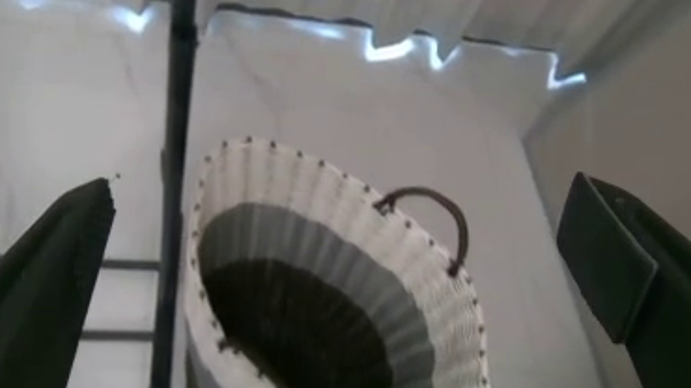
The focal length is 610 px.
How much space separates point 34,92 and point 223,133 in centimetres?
42.0

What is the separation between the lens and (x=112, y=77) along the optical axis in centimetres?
135.0

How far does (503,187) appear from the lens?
152.9cm

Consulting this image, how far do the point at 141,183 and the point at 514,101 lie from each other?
3.311 feet

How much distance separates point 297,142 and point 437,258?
64.7cm

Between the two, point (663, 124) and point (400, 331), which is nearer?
point (400, 331)

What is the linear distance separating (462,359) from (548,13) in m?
1.150

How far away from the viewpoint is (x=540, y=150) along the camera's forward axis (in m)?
1.585

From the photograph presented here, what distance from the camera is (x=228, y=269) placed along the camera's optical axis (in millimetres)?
1054

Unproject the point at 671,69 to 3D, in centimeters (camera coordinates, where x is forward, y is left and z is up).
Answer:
(128.6, -65.6, 25.0)

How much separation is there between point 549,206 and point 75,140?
1.115 m

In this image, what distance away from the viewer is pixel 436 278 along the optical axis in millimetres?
875

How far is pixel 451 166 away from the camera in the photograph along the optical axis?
1.511 meters

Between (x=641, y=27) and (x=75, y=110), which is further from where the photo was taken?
(x=641, y=27)

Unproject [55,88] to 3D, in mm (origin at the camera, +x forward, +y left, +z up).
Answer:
(1293, 642, 234)

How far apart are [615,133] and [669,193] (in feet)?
0.645

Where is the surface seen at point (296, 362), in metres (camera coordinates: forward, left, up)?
(1.139, 0.095, -0.321)

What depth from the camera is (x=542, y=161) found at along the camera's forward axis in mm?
1573

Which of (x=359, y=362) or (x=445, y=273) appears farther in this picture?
(x=359, y=362)

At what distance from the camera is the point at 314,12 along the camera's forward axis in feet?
5.181

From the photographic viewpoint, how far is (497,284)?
1380 millimetres

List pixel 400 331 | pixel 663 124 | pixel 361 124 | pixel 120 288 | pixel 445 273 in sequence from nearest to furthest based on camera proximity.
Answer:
pixel 445 273
pixel 400 331
pixel 120 288
pixel 663 124
pixel 361 124

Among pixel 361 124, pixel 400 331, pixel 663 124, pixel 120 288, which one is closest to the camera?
pixel 400 331
